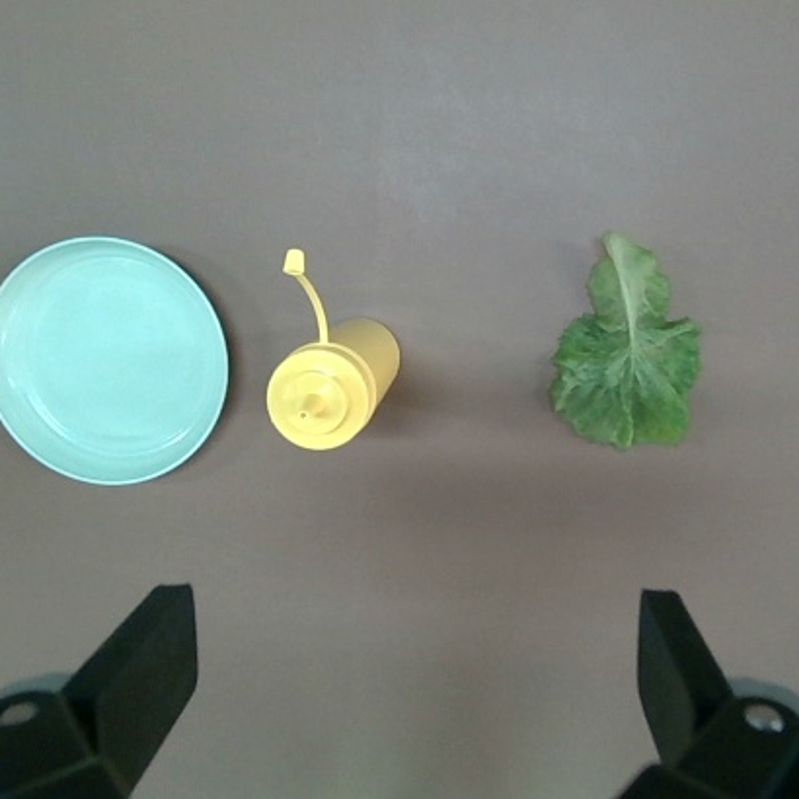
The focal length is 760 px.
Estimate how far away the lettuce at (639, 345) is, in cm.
60.1
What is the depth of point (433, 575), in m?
0.63
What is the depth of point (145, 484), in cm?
63.0
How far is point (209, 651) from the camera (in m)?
0.65
